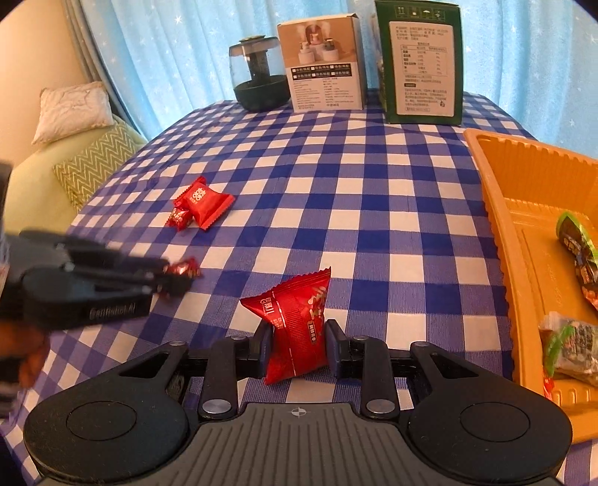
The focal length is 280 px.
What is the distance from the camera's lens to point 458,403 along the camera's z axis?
0.05m

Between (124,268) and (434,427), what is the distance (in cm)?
24.2

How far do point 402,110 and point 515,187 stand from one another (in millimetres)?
219

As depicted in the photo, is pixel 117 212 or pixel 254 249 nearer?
pixel 254 249

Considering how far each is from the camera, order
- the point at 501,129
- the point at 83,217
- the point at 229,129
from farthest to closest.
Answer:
the point at 229,129
the point at 83,217
the point at 501,129

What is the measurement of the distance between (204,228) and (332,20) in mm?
397

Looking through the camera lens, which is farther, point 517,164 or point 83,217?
point 83,217

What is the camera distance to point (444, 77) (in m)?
0.30

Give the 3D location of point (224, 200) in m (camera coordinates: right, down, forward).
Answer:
(-0.079, -0.063, 0.292)

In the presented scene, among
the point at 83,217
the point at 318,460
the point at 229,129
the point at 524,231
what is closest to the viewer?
the point at 318,460

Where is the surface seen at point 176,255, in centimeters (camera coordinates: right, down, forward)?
(-12.4, -0.4, 26.8)

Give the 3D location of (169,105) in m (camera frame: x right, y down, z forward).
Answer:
(-0.585, -0.698, 1.041)

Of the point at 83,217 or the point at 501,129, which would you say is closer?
the point at 501,129

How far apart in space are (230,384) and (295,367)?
7.1 cm

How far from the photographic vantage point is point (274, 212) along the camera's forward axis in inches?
11.13

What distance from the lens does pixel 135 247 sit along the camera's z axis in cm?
29.2

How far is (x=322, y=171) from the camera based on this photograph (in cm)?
31.7

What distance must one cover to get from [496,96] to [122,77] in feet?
5.00

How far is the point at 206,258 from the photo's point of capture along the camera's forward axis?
256 mm

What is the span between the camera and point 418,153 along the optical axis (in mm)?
310

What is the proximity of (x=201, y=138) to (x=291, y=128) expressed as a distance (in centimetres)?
18.3

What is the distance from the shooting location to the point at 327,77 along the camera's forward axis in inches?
16.51

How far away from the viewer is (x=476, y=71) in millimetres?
454
